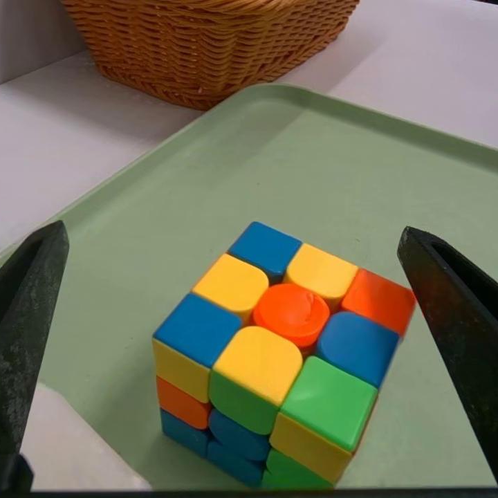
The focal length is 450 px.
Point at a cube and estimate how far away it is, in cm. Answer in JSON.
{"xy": [275, 343], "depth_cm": 11.3}
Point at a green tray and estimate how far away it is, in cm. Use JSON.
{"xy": [291, 160], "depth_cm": 27.2}
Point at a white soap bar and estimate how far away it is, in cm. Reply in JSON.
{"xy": [72, 458], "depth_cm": 11.8}
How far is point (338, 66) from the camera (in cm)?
38.5
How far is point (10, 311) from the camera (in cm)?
8.6
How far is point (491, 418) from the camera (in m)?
0.08
